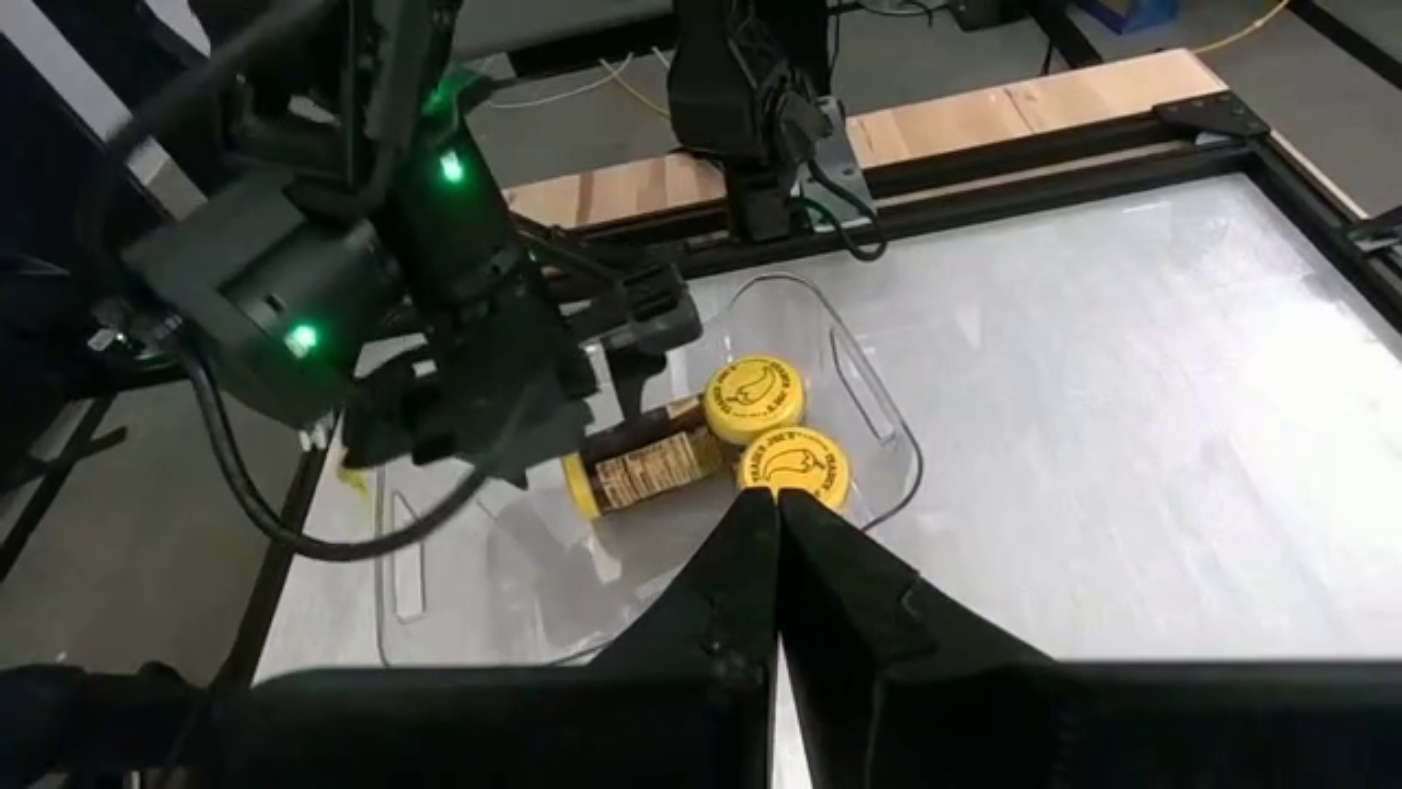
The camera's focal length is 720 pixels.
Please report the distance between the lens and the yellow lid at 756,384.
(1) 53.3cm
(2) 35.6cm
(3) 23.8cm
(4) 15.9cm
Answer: 2
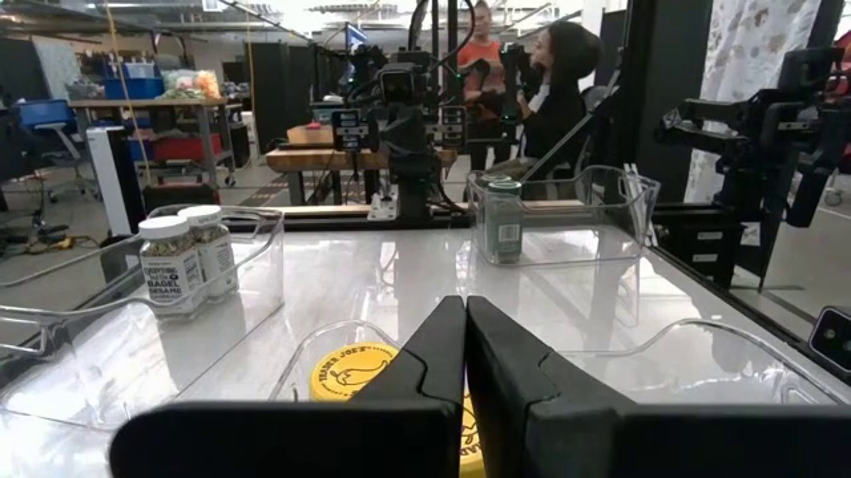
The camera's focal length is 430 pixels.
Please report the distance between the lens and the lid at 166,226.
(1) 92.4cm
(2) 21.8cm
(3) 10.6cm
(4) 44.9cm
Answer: 4
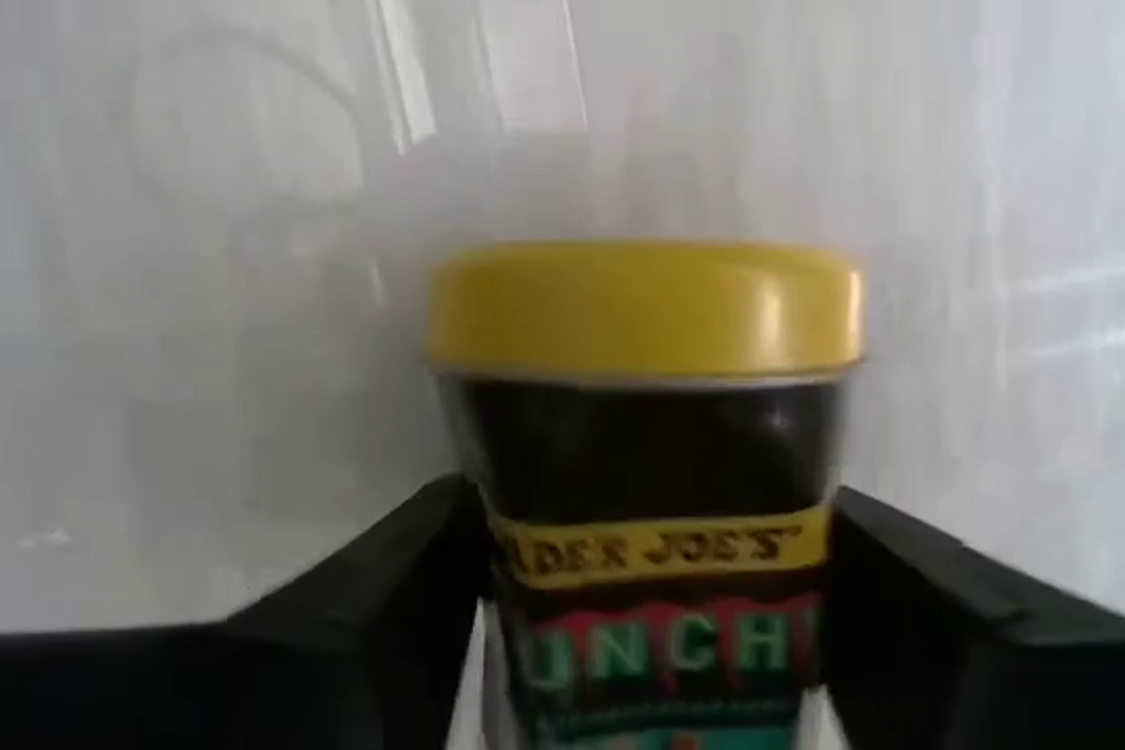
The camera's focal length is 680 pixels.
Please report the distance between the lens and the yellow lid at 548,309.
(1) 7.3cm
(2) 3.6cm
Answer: 1
